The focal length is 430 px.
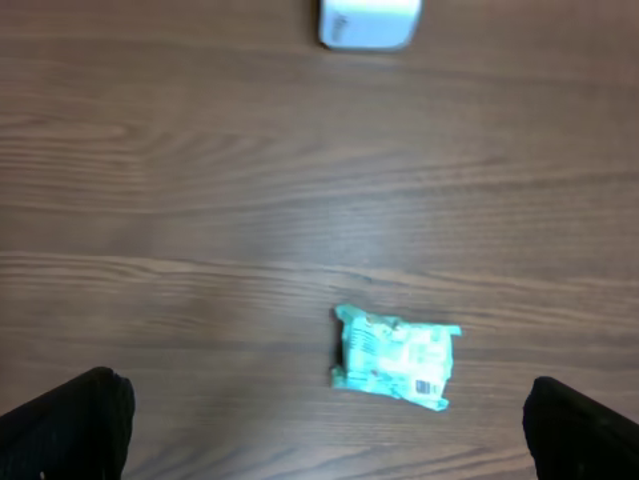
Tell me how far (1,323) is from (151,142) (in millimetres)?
205

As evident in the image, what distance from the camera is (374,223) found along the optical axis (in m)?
0.422

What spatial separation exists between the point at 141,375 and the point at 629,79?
590mm

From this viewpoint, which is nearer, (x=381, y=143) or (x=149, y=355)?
(x=149, y=355)

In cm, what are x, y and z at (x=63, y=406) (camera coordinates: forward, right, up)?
(7.5, -4.5, -2.9)

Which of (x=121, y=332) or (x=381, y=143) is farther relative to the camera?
(x=381, y=143)

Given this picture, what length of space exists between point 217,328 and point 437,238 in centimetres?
22.7

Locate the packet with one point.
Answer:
[393, 359]

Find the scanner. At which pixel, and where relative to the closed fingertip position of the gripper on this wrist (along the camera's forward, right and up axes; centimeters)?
[370,23], offset (30.8, 4.8, 23.6)

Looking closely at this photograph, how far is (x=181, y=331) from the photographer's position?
39.1cm

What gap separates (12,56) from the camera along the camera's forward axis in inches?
16.00

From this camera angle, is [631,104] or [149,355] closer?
[149,355]

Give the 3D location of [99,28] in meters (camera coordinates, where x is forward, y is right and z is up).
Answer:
(0.418, -0.213, 0.204)

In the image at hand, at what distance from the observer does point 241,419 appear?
1.269 feet

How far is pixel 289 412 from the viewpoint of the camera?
0.392 metres

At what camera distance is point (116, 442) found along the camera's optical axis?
0.316ft

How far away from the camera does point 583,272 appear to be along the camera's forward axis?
437 millimetres

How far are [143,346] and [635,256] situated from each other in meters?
0.499

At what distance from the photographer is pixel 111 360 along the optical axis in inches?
15.03
